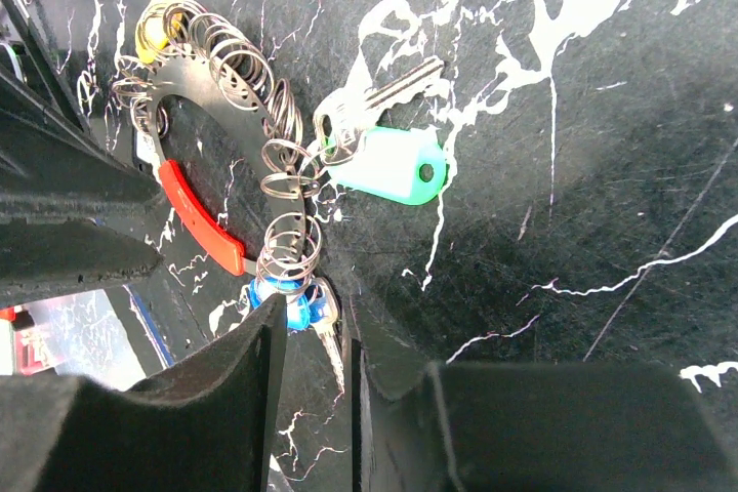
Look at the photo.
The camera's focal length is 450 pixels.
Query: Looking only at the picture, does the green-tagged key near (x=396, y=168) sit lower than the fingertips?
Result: no
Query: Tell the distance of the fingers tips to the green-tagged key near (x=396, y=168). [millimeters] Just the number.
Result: 52
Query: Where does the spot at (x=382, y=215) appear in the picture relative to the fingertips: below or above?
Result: above
